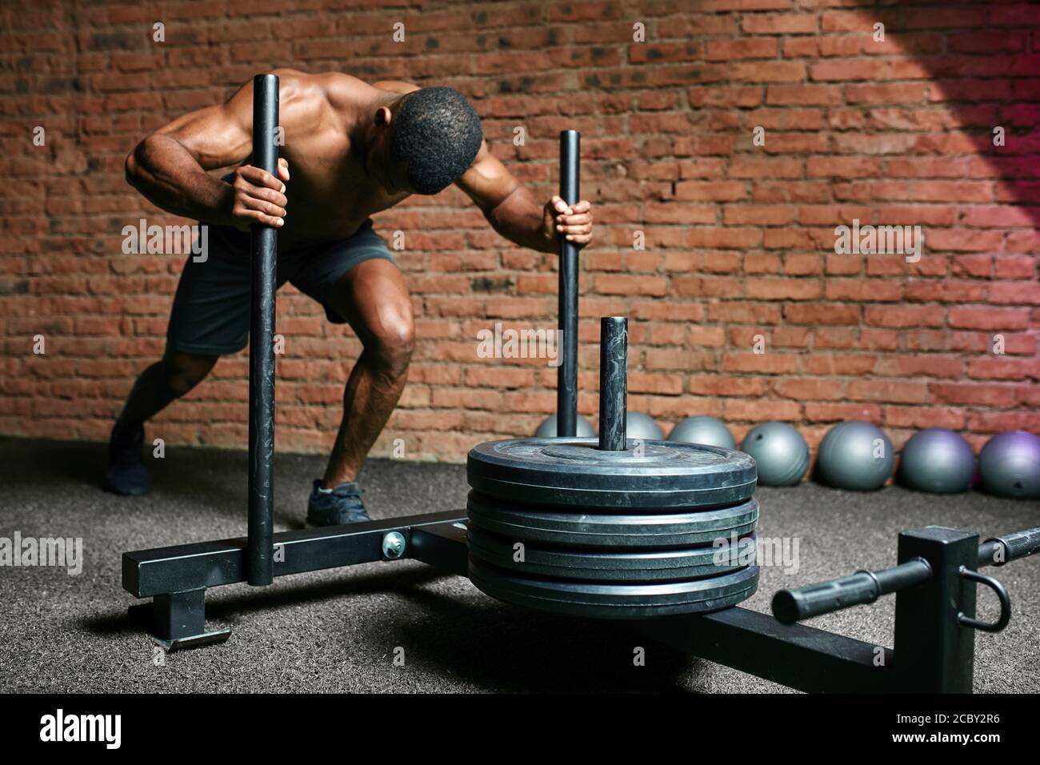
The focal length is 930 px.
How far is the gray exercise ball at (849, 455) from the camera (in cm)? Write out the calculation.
Opposite edges: (816, 456), (894, 456)
Actual span: about 29.3 cm
Span in pixels = 894 - 816 = 78 px
Depth = focal length * actual span / span in pixels = 930 * 29.3 / 78 = 349.3 cm
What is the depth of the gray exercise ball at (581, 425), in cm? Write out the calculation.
Opposite edges: (535, 431), (595, 431)
Actual span: about 23.5 cm
Span in pixels = 595 - 535 = 60 px
Depth = focal length * actual span / span in pixels = 930 * 23.5 / 60 = 364.2 cm
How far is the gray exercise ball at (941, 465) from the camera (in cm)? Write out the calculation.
Opposite edges: (898, 461), (976, 461)
Actual span: about 28.4 cm
Span in pixels = 976 - 898 = 78 px
Depth = focal length * actual span / span in pixels = 930 * 28.4 / 78 = 338.6 cm
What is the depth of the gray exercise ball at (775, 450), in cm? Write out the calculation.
Opposite edges: (742, 449), (809, 449)
Actual span: about 25.1 cm
Span in pixels = 809 - 742 = 67 px
Depth = focal length * actual span / span in pixels = 930 * 25.1 / 67 = 348.4 cm
